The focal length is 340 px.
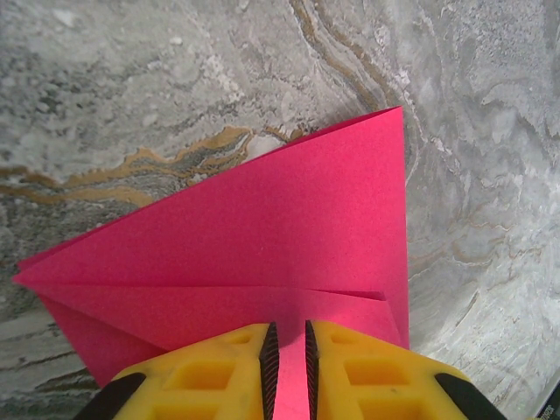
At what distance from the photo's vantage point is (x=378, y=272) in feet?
0.369

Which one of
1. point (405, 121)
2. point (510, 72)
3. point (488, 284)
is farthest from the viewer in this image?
point (488, 284)

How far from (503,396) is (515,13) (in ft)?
0.859

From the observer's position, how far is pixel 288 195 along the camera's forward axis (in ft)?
0.263

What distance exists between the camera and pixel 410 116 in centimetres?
11.2

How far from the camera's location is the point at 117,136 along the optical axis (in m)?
0.061

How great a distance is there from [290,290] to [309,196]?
0.083 ft

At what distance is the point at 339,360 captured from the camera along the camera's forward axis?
0.221 ft

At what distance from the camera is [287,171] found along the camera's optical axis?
7.9cm

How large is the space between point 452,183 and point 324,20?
8.9 centimetres

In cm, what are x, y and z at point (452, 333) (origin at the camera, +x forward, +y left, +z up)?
(17.2, -8.5, -6.2)

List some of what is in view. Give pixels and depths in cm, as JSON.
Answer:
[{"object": "paper", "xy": [262, 236], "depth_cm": 7.9}]

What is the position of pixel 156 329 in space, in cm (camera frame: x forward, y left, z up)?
(6.9, 2.6, -2.4)

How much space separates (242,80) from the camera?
73 mm

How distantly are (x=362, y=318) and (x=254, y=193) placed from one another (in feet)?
0.213

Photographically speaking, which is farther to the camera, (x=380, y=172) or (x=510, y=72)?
(x=510, y=72)

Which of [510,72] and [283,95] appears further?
[510,72]

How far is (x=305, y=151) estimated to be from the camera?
0.081 meters
